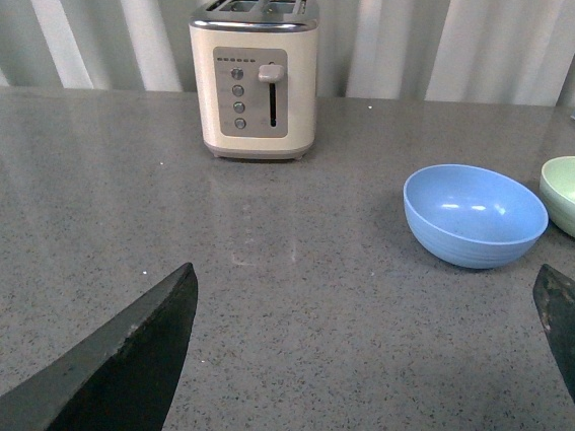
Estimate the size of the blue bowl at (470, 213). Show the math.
True size: about 12.6 cm
Opposite edges: (404, 194), (537, 239)
Apparent size = sqrt((537 - 404)^2 + (239 - 194)^2) = 140 px
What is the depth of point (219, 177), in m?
0.51
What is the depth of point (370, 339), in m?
0.31
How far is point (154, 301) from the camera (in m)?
0.08
